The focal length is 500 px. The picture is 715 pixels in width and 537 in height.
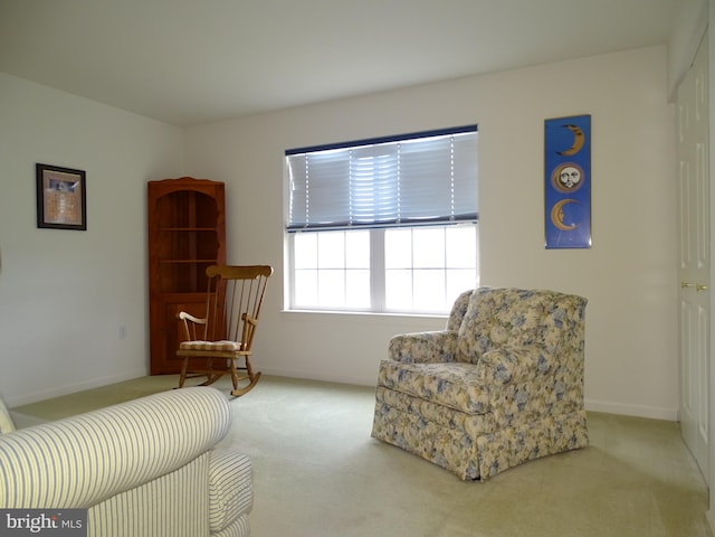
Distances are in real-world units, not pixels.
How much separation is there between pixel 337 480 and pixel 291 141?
10.5 ft

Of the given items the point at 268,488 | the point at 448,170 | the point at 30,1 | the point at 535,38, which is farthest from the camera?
the point at 448,170

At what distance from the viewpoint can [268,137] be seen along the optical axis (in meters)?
4.74

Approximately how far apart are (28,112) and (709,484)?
4.79m

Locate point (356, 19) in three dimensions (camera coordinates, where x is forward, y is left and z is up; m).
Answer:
(2.94, 0.00, 1.46)

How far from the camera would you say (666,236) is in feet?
10.7

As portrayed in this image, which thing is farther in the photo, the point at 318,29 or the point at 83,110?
the point at 83,110

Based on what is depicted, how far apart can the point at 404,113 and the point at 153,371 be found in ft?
10.8

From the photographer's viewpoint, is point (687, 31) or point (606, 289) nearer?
point (687, 31)

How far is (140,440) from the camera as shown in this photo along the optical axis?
3.18 ft

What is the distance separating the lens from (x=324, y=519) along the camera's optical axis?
200 centimetres

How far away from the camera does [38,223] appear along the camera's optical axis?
12.7ft

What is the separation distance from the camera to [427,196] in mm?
4102

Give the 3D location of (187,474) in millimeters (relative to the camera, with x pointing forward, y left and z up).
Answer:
(1149, 392, -474)

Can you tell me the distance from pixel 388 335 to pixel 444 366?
1.49 metres

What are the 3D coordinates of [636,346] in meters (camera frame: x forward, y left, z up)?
(3.36, -1.87, -0.52)

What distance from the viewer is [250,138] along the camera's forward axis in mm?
4824

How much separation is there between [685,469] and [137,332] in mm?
4338

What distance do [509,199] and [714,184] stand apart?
183 cm

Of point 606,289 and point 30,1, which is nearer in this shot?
point 30,1

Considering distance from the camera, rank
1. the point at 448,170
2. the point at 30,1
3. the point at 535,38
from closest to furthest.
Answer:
the point at 30,1, the point at 535,38, the point at 448,170

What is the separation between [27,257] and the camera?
3.81 m

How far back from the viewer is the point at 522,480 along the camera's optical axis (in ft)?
7.57
